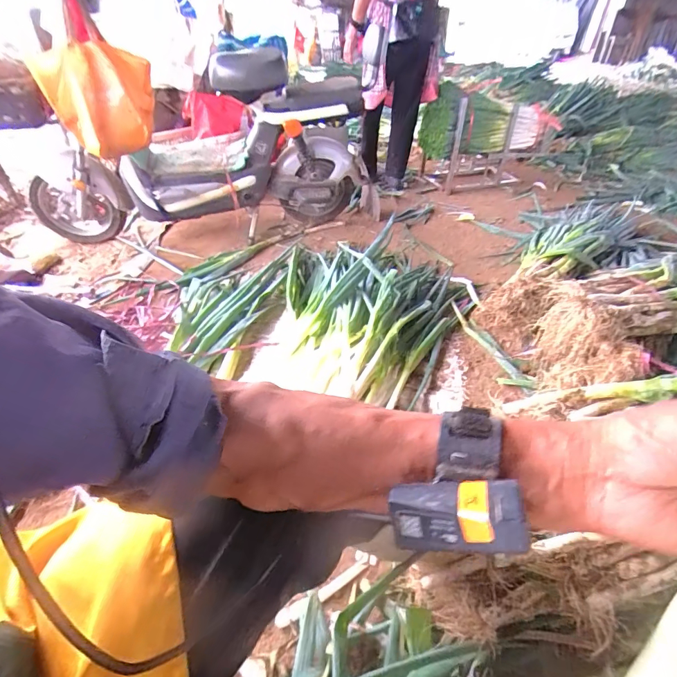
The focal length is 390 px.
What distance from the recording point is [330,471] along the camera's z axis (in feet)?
0.83

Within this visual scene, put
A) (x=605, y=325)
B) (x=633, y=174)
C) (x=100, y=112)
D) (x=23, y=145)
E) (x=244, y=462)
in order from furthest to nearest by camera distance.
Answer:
(x=633, y=174) → (x=23, y=145) → (x=100, y=112) → (x=605, y=325) → (x=244, y=462)

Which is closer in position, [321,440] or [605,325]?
[321,440]

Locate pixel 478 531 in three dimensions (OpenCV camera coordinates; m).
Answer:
(0.069, 0.095, 0.192)

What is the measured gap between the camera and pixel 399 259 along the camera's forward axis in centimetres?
158.5

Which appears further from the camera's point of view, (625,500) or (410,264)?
(410,264)

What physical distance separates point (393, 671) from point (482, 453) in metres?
0.44

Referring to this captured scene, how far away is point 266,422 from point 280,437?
1.4 centimetres

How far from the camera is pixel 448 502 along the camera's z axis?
8.10 inches

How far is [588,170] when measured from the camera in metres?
2.33

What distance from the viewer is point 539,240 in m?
1.49

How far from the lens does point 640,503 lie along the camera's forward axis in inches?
7.97

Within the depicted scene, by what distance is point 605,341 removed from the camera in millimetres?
826

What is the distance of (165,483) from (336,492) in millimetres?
106

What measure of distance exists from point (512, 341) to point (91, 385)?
112.2 centimetres

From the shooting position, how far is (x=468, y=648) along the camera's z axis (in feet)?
1.66

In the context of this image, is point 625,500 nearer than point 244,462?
Yes

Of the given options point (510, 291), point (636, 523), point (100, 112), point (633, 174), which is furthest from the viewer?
point (633, 174)

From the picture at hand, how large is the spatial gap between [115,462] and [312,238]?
5.754 ft

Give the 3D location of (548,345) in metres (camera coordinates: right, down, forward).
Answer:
(0.511, 0.018, 0.944)

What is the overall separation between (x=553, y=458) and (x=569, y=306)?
766mm

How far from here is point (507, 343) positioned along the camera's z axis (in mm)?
1132

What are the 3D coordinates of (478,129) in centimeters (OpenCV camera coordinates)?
(77.8, -115.8, 215.5)
